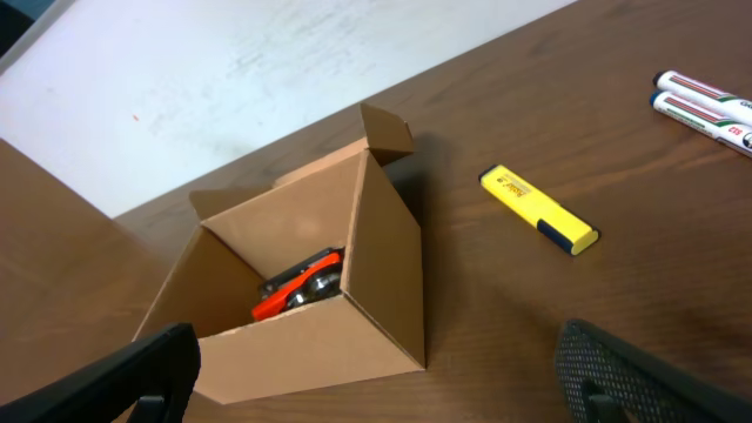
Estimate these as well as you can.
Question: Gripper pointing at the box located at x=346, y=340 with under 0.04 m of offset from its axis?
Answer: No

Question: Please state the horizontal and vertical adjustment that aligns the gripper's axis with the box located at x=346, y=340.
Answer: 0.017 m left / 0.097 m down

